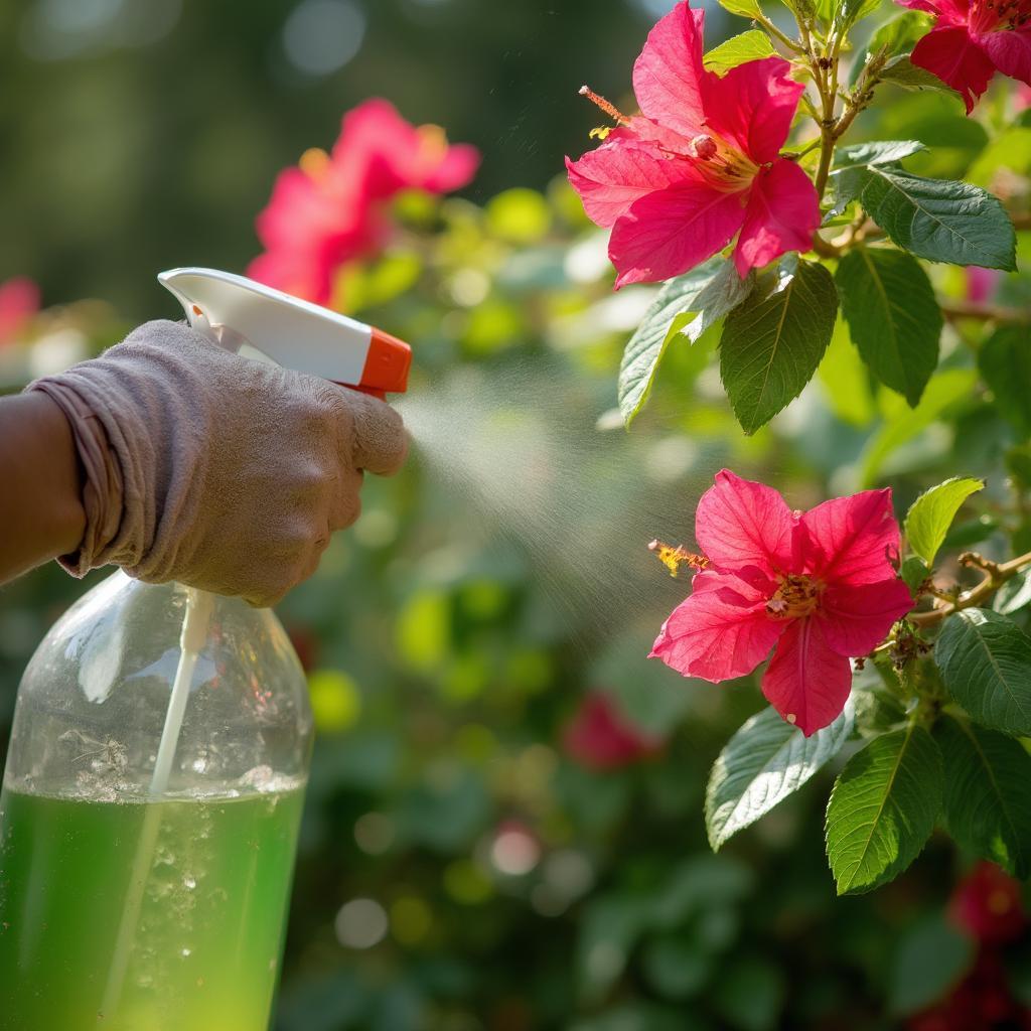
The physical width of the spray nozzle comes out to 2.7 centimeters.
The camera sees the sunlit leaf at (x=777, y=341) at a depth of 74.8 centimeters.
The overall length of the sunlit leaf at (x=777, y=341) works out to 6.4 centimeters.
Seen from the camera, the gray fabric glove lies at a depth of 75.9 centimeters.
